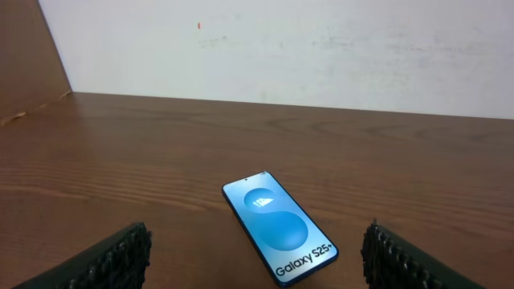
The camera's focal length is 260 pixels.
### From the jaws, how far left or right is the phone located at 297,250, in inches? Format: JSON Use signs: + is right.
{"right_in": 1.6}

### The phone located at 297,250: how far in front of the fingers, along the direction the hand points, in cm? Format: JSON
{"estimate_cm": 12.4}

